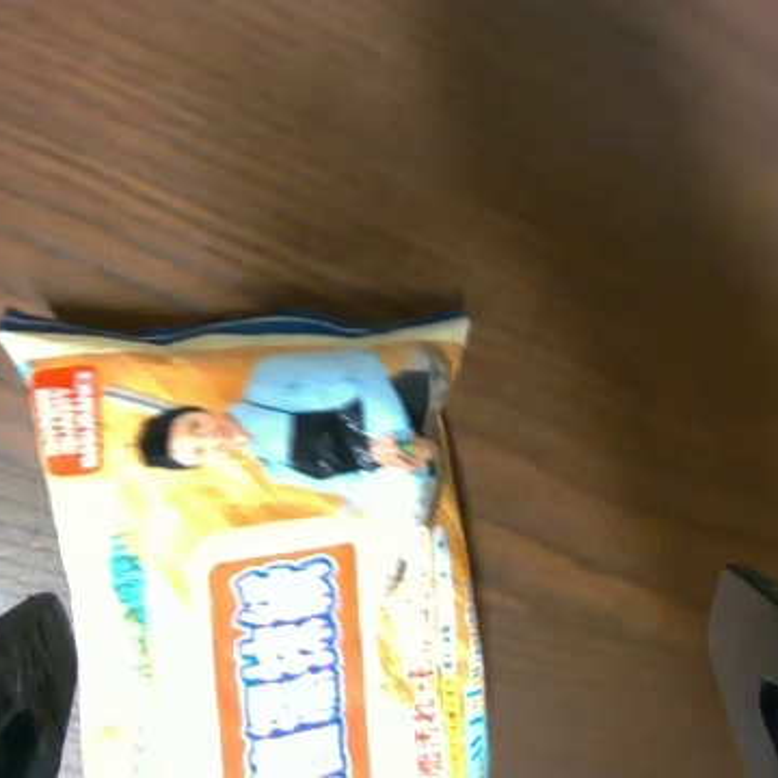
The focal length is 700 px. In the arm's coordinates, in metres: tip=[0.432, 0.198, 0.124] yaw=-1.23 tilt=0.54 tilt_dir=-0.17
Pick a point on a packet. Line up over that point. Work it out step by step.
Packet: at (243, 435)
Spot straight below the gripper: (274, 530)
Offset right in the picture ≈ -0.009 m
Offset up in the picture ≈ 0.025 m
Picture right, in the arm's axes = (cos(yaw), sin(yaw)) = (cos(-1.23), sin(-1.23)) = (0.334, -0.942)
Picture up, in the arm's axes = (-sin(yaw), cos(yaw)) = (0.942, 0.334)
Move = offset right · picture right + offset up · picture up = -0.009 · (0.334, -0.942) + 0.025 · (0.942, 0.334) = (0.021, 0.017) m
Target = tip + move = (0.432, 0.198) + (0.021, 0.017) = (0.453, 0.215) m
Length of the move = √(0.021² + 0.017²) = 0.027 m
Lined up before moving (within 0.02 m)? 0.027 ≥ 0.02, so no
